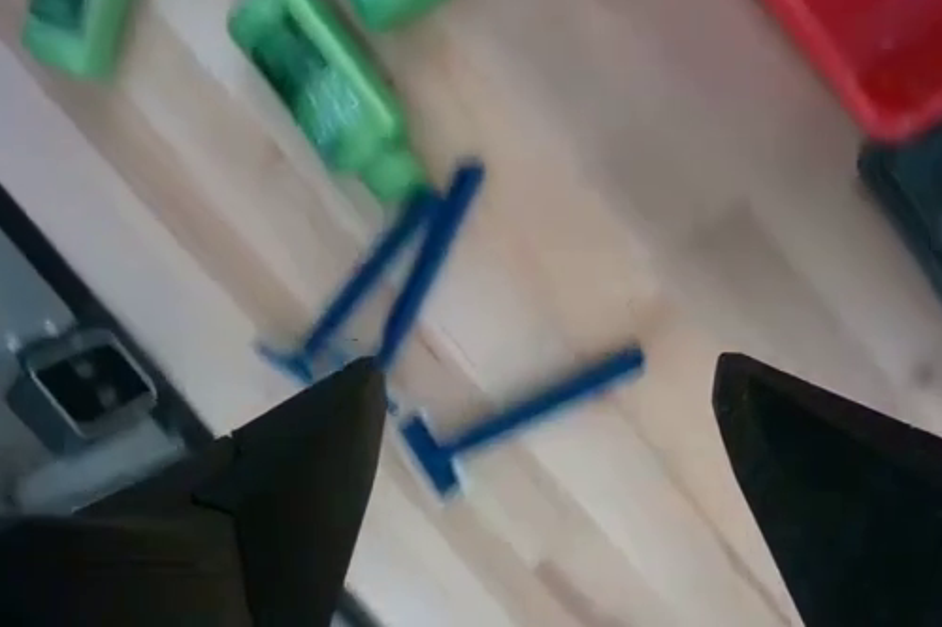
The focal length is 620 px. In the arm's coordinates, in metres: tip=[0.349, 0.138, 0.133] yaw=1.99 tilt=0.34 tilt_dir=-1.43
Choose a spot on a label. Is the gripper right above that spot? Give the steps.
Label: at (49, 4)
Going straight down, the gripper lands at: (650, 242)
Gap right in the image ≈ -0.246 m
Gap up in the image ≈ 0.093 m
Image right, in the arm's axes = (cos(yaw), sin(yaw)) = (cos(1.99), sin(1.99)) = (-0.407, 0.913)
Image up, in the arm's axes = (-sin(yaw), cos(yaw)) = (-0.913, -0.407)
Move = gap right × image right + gap up × image up = -0.246 × (-0.407, 0.913) + 0.093 × (-0.913, -0.407) = (0.015, -0.262) m
New position = tip + move = (0.349, 0.138) + (0.015, -0.262) = (0.364, -0.124) m
Distance to move = √(0.015² + (-0.262)²) = 0.262 m
Lined up (within 0.02 m)? 0.262 ≥ 0.02, so no
